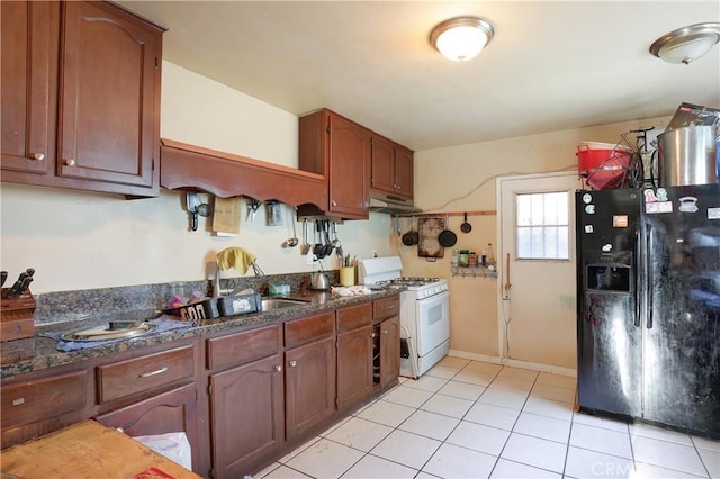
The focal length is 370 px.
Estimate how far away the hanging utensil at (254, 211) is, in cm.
266.4
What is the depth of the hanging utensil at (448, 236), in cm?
406.2
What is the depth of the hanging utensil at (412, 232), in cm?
427.3
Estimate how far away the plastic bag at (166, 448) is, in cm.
138.1
